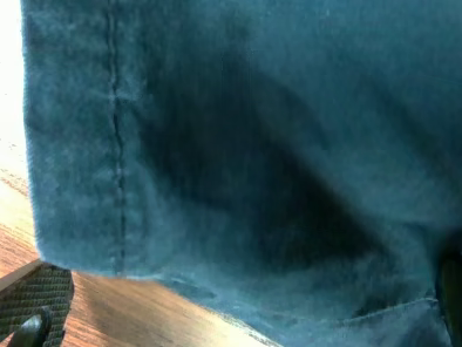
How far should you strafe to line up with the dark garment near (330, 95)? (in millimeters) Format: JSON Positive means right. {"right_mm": 15}
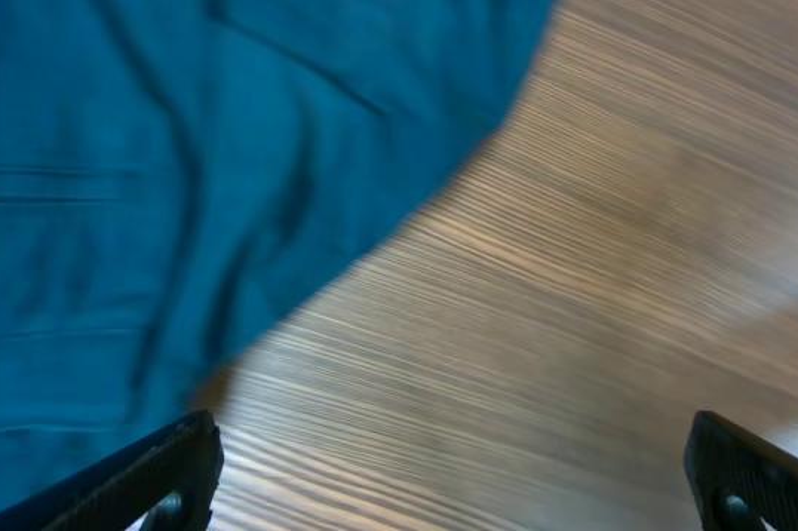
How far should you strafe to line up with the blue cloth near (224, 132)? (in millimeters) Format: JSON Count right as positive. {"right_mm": -102}
